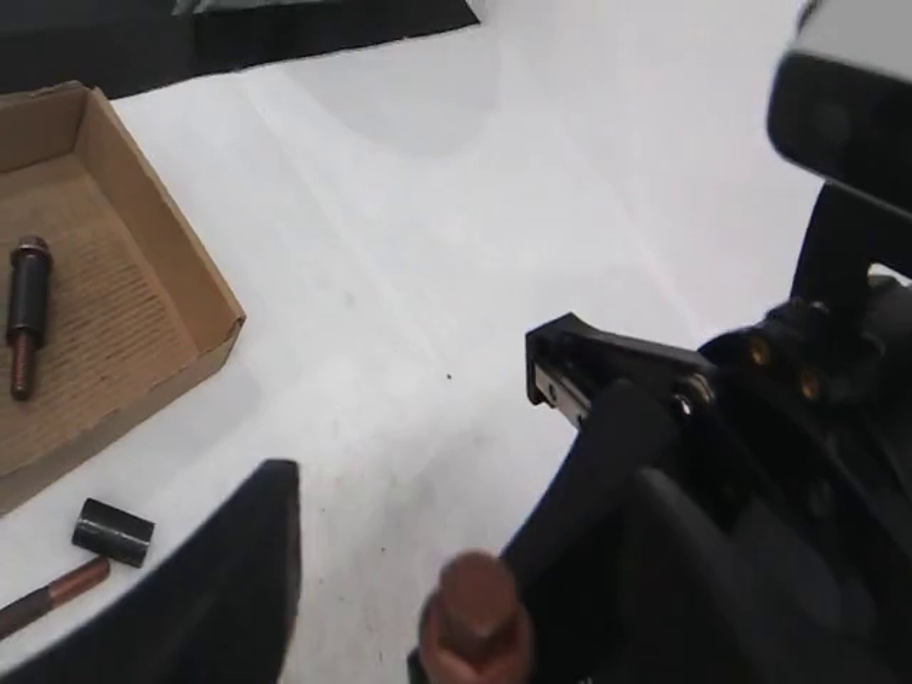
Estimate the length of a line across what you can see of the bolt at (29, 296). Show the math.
Real size ≈ 8.1 cm
Edges: (24, 400), (32, 237)
Size in pixels = √((32 - 24)² + (400 - 237)²) = 163 px
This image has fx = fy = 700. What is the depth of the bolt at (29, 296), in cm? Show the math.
Depth = focal length · real size / size in pixels = 700 · 8.1 / 163 = 34.8 cm
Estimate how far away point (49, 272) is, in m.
0.35
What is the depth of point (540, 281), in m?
0.56
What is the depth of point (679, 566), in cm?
9.5
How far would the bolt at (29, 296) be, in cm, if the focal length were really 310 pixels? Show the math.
Depth = focal length · real size / size in pixels = 310 · 8.1 / 163 = 15.4 cm
